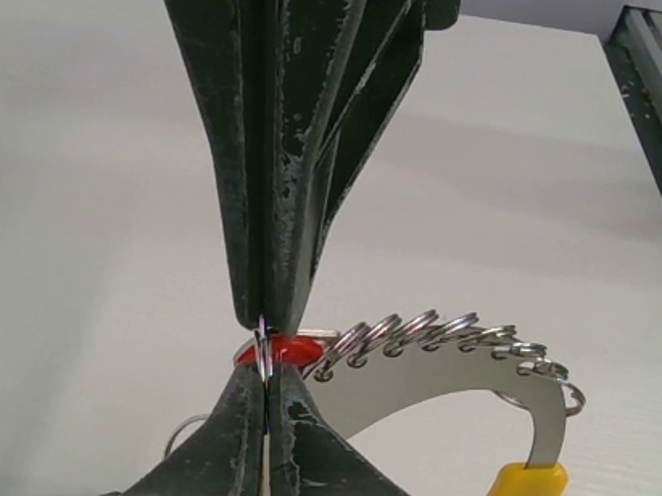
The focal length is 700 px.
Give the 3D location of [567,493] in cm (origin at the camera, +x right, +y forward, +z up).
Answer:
(9.5, 28.0, -9.9)

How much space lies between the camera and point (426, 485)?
0.274 m

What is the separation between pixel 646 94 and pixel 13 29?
1.641ft

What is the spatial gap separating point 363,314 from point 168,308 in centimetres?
9.5

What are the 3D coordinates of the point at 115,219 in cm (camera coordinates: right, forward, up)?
(-11.8, 37.2, 1.5)

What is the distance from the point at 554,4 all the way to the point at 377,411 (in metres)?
0.618

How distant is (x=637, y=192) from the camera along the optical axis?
457 millimetres

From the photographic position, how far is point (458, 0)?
0.548ft

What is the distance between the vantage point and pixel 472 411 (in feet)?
1.001

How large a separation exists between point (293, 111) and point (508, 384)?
8.7 cm

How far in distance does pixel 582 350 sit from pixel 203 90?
0.891 ft

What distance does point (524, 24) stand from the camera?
0.641m

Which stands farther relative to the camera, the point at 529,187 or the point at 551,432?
the point at 529,187

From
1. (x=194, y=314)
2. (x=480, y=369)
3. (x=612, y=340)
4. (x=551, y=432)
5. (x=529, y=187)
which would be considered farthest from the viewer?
(x=529, y=187)

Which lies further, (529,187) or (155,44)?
(155,44)

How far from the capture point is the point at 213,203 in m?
0.393

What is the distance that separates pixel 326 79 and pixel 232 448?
0.066 metres

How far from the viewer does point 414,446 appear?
0.942 feet

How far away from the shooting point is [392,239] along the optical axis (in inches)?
15.42

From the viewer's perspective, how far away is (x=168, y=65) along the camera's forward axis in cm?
50.6

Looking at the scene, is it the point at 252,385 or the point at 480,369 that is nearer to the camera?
the point at 252,385

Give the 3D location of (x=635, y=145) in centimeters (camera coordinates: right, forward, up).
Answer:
(20.9, 50.1, 6.9)

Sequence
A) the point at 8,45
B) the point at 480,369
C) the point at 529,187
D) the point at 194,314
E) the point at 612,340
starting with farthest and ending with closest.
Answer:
the point at 8,45, the point at 529,187, the point at 612,340, the point at 194,314, the point at 480,369
